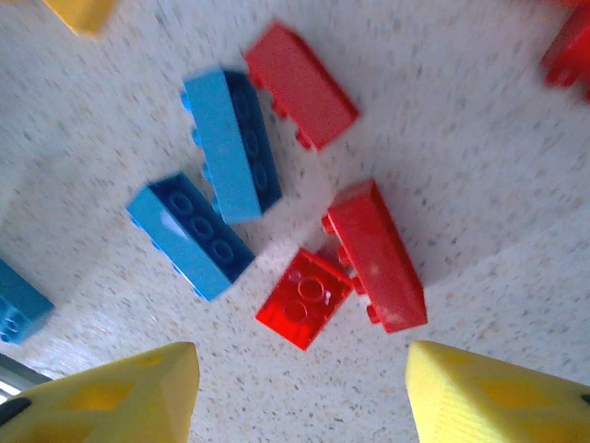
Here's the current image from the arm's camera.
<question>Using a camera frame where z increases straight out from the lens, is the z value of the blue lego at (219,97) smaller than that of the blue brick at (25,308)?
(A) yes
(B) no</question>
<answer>A</answer>
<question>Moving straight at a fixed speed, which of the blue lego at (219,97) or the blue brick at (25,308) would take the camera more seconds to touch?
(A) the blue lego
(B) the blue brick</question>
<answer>B</answer>
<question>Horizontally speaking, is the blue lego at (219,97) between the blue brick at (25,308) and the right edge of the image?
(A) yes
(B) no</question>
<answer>A</answer>
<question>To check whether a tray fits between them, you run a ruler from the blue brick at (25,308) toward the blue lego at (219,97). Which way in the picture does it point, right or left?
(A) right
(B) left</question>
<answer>A</answer>
